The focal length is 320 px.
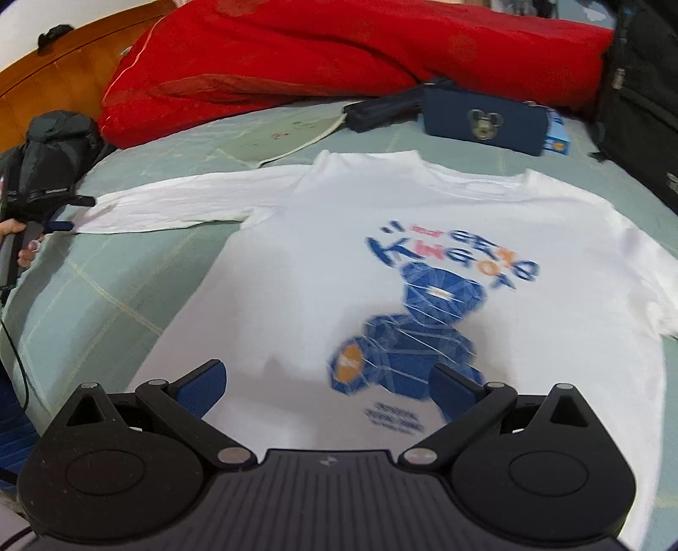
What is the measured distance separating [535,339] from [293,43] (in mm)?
718

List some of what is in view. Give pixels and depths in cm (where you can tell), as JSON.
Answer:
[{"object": "white long-sleeved shirt", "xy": [322, 263], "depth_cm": 26.7}, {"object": "pale green card", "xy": [279, 136], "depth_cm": 50.0}, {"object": "wooden headboard", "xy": [63, 72]}, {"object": "pale green bedsheet", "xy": [97, 305], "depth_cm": 28.9}, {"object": "black bag", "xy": [635, 98]}, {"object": "black case", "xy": [380, 110], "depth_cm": 43.7}]

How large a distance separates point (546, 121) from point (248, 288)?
45.6 centimetres

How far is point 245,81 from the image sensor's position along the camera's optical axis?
0.556 m

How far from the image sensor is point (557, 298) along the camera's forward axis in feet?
0.665

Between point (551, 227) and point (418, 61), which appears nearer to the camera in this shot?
point (551, 227)

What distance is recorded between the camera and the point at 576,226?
0.245m

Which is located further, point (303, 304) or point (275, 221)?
point (275, 221)

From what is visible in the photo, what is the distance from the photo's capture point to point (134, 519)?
0.034 meters

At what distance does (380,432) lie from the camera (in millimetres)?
173

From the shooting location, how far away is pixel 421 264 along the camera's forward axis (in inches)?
9.77

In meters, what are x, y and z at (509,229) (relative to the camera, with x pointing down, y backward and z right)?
(-0.058, -0.258, 0.169)

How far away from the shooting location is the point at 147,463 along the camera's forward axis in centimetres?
4.7

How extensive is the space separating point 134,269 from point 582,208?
514 millimetres

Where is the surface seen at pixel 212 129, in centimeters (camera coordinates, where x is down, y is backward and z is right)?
(-36.4, -61.2, -26.3)

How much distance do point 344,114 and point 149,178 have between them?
0.373 metres

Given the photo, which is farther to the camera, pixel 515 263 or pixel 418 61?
pixel 418 61

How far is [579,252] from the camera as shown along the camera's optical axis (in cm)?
22.5
